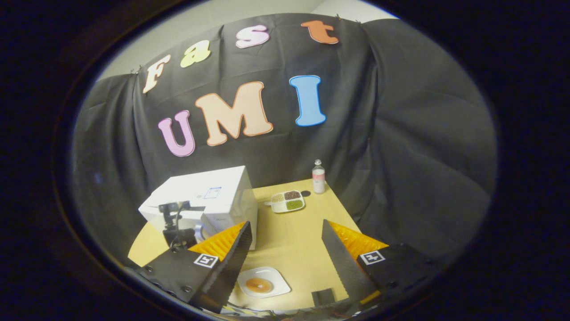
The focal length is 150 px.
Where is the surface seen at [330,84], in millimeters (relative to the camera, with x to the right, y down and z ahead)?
(241, -480, 619)

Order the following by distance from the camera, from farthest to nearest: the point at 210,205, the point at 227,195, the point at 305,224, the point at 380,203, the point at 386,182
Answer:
the point at 380,203 → the point at 386,182 → the point at 305,224 → the point at 227,195 → the point at 210,205

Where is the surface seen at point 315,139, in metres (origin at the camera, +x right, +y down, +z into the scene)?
(0.170, -0.155, 0.756)

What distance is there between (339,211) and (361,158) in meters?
0.460

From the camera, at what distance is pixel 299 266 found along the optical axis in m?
0.338

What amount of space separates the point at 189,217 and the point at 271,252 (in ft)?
1.006

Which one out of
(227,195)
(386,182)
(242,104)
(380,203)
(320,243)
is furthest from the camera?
(380,203)

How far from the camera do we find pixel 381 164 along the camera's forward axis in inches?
28.07

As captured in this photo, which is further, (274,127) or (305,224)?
(274,127)

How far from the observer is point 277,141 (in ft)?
2.425

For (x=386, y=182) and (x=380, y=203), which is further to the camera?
(x=380, y=203)

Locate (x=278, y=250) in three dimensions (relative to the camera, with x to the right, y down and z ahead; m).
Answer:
(-0.024, 0.343, 0.418)

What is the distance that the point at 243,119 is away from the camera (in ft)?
2.191

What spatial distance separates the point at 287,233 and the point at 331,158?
1.763ft

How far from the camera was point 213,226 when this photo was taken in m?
0.334

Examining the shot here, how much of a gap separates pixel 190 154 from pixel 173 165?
0.183 meters

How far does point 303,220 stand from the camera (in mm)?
549

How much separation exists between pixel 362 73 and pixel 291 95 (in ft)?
1.473

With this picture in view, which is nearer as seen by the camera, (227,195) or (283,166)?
(227,195)

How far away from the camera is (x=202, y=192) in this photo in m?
0.403

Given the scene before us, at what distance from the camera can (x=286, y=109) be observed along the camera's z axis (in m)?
0.668

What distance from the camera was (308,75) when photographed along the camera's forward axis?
23.30 inches

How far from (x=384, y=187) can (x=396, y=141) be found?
346mm
